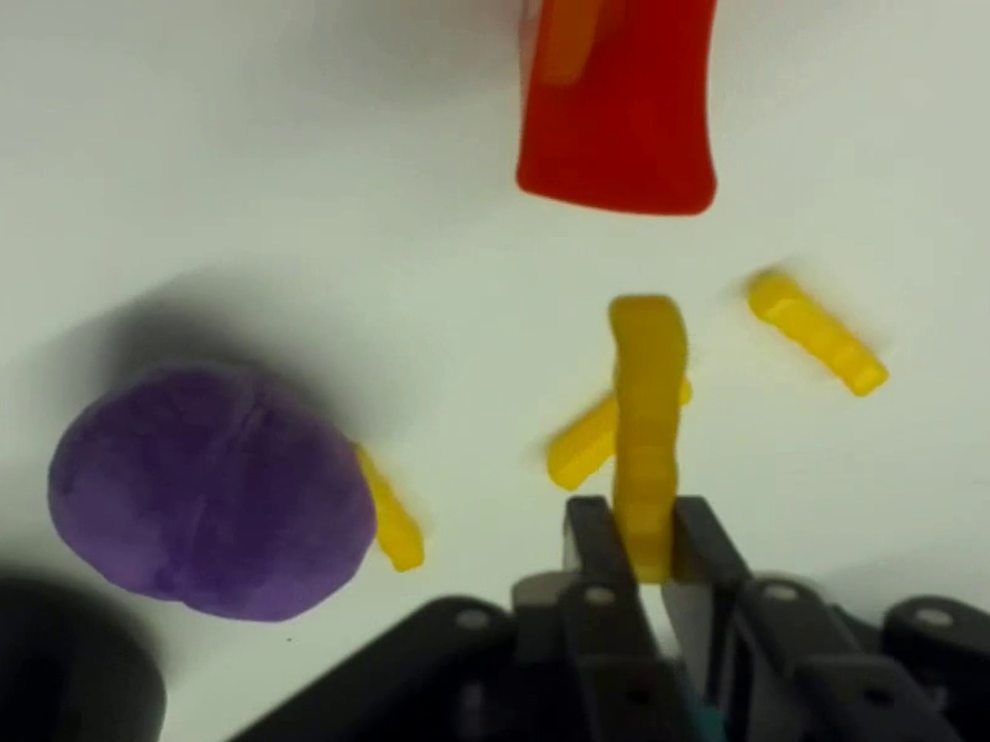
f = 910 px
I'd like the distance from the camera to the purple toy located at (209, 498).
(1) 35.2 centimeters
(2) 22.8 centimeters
2
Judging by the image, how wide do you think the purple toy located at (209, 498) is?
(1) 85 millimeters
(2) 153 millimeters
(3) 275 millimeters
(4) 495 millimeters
1
